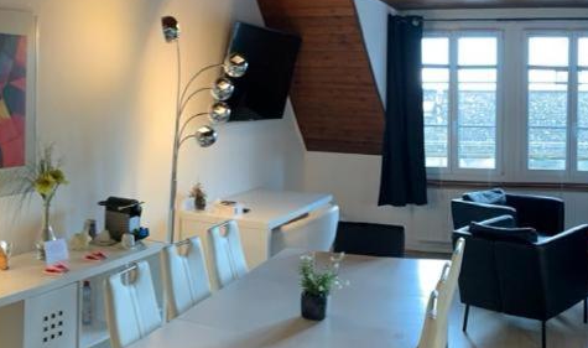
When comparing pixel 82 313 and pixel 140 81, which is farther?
pixel 140 81

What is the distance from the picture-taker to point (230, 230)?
411 centimetres

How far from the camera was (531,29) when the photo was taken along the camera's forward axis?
751 cm

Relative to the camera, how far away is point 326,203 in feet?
21.8

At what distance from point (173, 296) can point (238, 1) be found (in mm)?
3487

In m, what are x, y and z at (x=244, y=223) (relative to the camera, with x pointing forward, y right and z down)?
(5.47, -0.35, 0.35)

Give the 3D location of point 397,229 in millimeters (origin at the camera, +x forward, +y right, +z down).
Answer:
(4680, 633, 342)

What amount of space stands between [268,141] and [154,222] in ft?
6.47

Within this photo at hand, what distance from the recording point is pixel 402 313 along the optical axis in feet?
10.4

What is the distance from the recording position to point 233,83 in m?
6.02

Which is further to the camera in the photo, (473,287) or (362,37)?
(362,37)

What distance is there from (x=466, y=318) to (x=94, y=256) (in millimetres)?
2615

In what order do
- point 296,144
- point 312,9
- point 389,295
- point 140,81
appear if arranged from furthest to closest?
point 296,144 > point 312,9 > point 140,81 > point 389,295

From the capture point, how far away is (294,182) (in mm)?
7693

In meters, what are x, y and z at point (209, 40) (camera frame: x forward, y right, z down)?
(5.89, -0.62, -0.99)

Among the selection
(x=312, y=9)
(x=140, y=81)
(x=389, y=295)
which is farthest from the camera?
(x=312, y=9)

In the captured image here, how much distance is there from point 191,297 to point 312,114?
4.28 metres

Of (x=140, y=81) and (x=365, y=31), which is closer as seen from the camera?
(x=140, y=81)

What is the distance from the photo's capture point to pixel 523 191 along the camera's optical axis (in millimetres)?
7601

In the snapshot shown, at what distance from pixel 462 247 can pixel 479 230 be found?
178 centimetres

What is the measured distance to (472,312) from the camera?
223 inches

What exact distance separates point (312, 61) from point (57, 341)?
13.3 feet

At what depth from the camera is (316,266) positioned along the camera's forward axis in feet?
12.9
